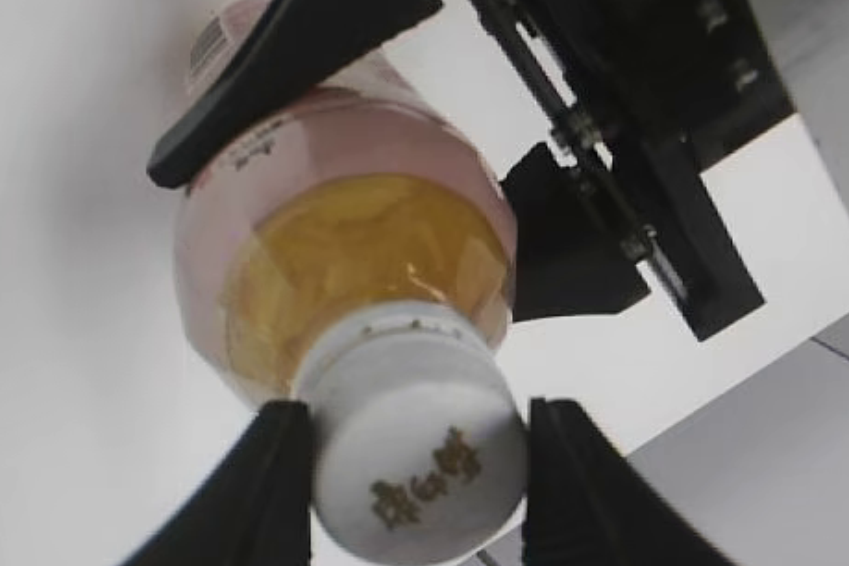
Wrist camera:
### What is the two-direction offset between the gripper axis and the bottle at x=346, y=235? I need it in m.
It's 0.011 meters left and 0.022 meters up.

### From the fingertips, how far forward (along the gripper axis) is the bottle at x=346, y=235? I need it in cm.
Close to 3.2 centimeters.

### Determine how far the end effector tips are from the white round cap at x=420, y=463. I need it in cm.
About 1.0 centimeters.

